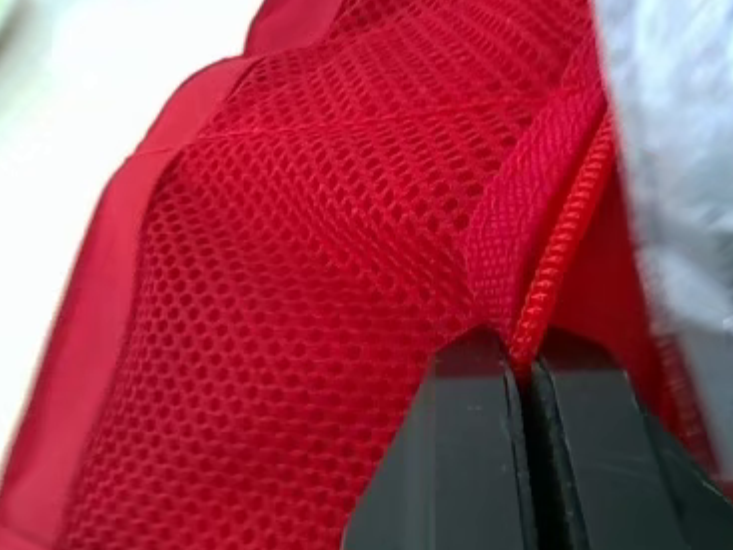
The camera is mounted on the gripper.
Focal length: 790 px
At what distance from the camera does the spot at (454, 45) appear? Roughly 14.0 centimeters.
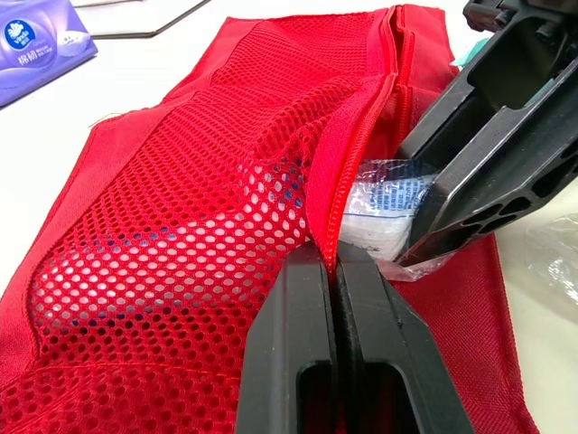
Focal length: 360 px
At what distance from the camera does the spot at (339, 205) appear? Roughly 8.6 centimeters.
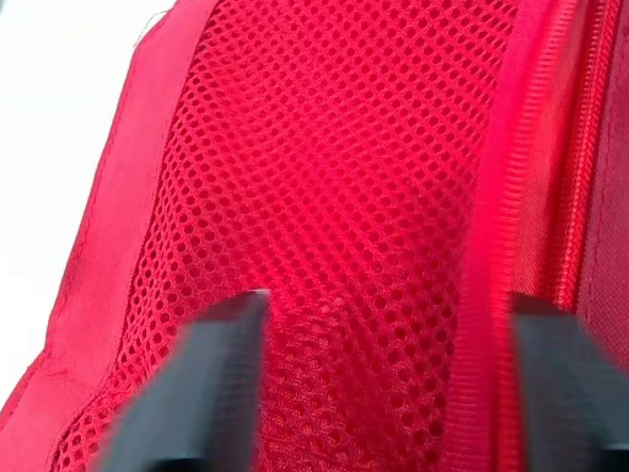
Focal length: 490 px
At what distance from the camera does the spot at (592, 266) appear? Roughly 9.4 centimeters.
